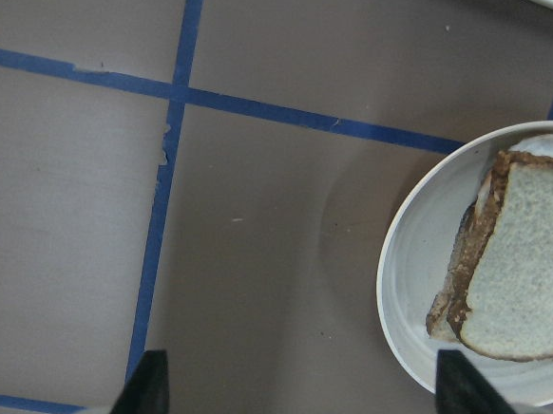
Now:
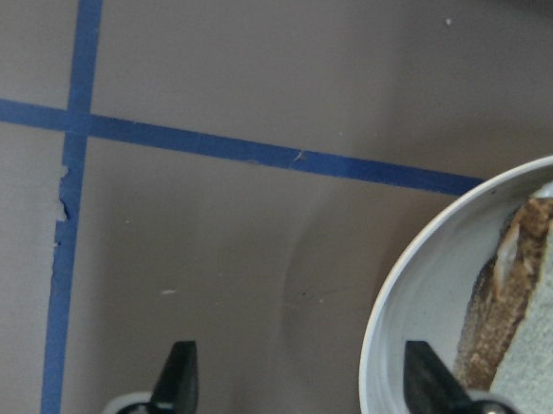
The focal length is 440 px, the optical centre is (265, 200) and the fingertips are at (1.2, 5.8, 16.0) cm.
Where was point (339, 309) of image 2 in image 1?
[361, 237]
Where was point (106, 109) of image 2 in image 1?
[200, 84]
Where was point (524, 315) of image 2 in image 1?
[493, 231]
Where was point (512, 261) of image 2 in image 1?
[487, 197]
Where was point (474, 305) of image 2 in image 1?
[460, 235]
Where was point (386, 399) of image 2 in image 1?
[393, 303]
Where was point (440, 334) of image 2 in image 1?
[435, 257]
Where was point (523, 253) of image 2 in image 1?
[493, 188]
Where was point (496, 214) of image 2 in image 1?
[478, 169]
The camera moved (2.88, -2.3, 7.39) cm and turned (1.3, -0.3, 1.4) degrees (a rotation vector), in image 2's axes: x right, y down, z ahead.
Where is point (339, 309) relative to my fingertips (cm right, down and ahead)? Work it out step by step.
Match in image 1: (361, 237)
Lens distortion: small
Without the rotation = (361, 237) rotated by (-1.3, 0.3, -1.4) degrees = (365, 245)
Shift in y = 245 − 309 = -64 px
Pixels from centre = 245 − 200 = 45 px
Depth = (focal length × move down − pixels from centre × move ahead) ÷ shift = (440 × (-2.3) − 45 × 7.39) ÷ (-64) = (-1012 − 332.55) ÷ (-64) = -1344.55 ÷ (-64) = 21.0 cm
Right of the camera = (x − centre x) × depth ÷ focal length = (339 − 265) × 21.0 ÷ 440 = 3.5 cm
Down from the camera = (y − centre y) × depth ÷ focal length = (309 − 200) × 21.0 ÷ 440 = 5.2 cm
Offset = (right, down, depth) − fingertips = (3.5, 5.2, 21.0) − (1.2, 5.8, 16.0) = (2.3, -0.6, 5.0) cm
Between the fingers? no
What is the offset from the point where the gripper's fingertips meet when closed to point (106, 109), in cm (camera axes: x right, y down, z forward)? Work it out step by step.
Match in image 1: (200, 84)
Lens distortion: small
Without the rotation = (200, 84) rotated by (-1.3, 0.3, -1.4) degrees = (200, 96)
Shift in x = 200 − 106 = 94 px
Pixels from centre = 200 − 265 = -65 px
Depth = (focal length × move right − pixels from centre × move ahead) ÷ shift = (440 × 2.88 − (-65) × 7.39) ÷ 94 = (1267.2 − (-480.35)) ÷ 94 = 1747.55 ÷ 94 = 18.6 cm
Right of the camera = (x − centre x) × depth ÷ focal length = (106 − 265) × 18.6 ÷ 440 = -6.7 cm
Down from the camera = (y − centre y) × depth ÷ focal length = (109 − 200) × 18.6 ÷ 440 = -3.8 cm
Offset = (right, down, depth) − fingertips = (-6.7, -3.8, 18.6) − (1.2, 5.8, 16.0) = (-7.9, -9.6, 2.6) cm
Between the fingers? no
